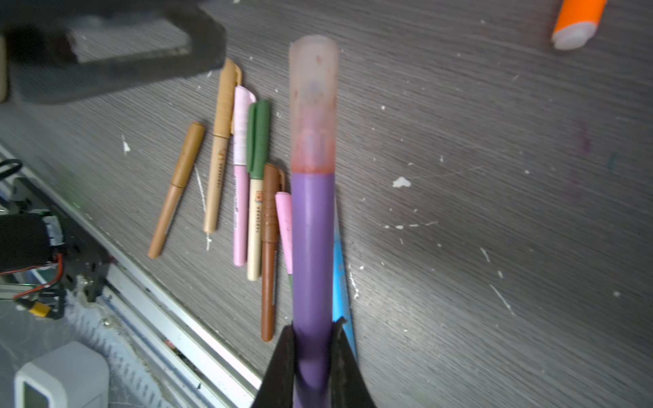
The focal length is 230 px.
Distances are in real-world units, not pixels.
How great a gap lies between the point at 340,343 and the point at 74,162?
377 mm

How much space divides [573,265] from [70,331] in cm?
50.2

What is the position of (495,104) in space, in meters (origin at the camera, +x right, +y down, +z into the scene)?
(0.108, -0.056, 0.135)

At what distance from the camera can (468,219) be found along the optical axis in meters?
0.143

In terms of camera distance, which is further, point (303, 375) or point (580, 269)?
point (580, 269)

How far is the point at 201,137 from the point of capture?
20.3 cm

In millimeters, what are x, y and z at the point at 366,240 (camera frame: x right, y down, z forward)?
(39, 24, 165)

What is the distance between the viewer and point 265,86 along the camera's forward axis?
0.185 metres

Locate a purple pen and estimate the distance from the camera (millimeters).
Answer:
[313,243], 71 millimeters

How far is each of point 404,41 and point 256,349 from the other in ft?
0.829

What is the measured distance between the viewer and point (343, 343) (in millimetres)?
72

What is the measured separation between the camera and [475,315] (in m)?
0.145

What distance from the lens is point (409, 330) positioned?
159 millimetres

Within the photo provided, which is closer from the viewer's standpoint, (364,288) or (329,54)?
(329,54)

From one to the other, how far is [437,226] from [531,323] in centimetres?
7.3

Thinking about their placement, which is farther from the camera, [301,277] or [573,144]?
[573,144]

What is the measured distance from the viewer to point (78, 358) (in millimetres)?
261

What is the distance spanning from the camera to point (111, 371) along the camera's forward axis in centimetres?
27.0
